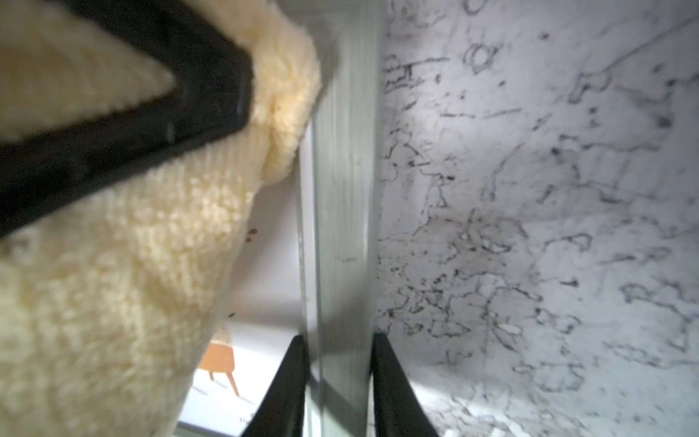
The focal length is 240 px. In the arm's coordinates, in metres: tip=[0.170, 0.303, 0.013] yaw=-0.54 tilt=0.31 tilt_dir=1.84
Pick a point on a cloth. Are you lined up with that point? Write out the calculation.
Cloth: at (113, 284)
Going straight down, the gripper lands at: (342, 352)
Gap right in the image ≈ -0.036 m
Gap up in the image ≈ 0.048 m
Image right, in the arm's axes = (cos(yaw), sin(yaw)) = (cos(-0.54), sin(-0.54)) = (0.858, -0.514)
Image up, in the arm's axes = (-sin(yaw), cos(yaw)) = (0.514, 0.858)
Move = gap right × image right + gap up × image up = -0.036 × (0.858, -0.514) + 0.048 × (0.514, 0.858) = (-0.006, 0.060) m
Goal = tip + move = (0.170, 0.303) + (-0.006, 0.060) = (0.164, 0.363) m
Length of the move = √((-0.006)² + 0.060²) = 0.060 m
Lined up (within 0.02 m)? 0.060 ≥ 0.02, so no
